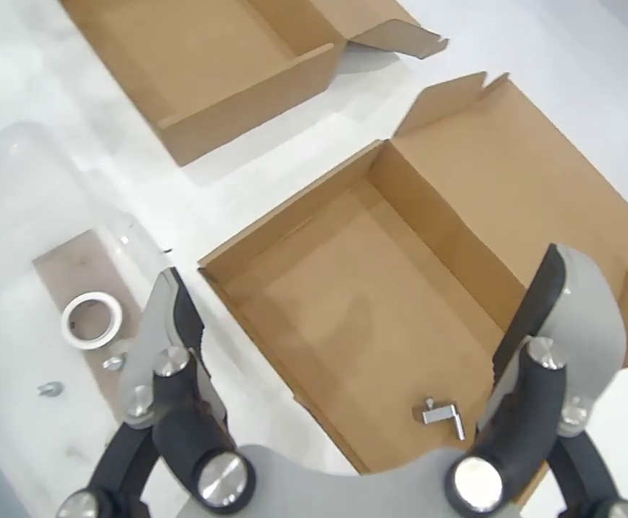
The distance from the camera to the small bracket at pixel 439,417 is 31.0 centimeters.
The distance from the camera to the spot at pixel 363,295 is 35.5 centimeters.
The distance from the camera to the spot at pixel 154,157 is 37.3 centimeters.
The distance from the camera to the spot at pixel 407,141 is 34.5 centimeters.
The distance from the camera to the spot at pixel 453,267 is 36.3 centimeters.
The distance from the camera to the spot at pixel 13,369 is 30.3 centimeters.
